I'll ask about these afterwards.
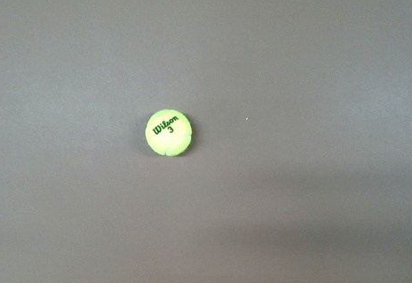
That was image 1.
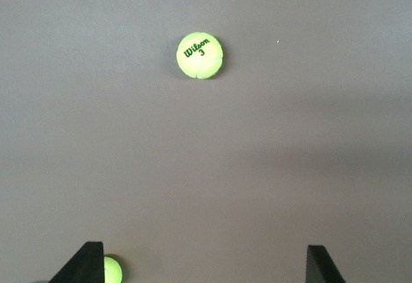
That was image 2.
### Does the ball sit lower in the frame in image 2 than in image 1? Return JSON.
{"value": "no"}

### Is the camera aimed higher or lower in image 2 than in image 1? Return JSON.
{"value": "lower"}

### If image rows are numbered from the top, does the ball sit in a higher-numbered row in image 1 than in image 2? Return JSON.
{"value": "yes"}

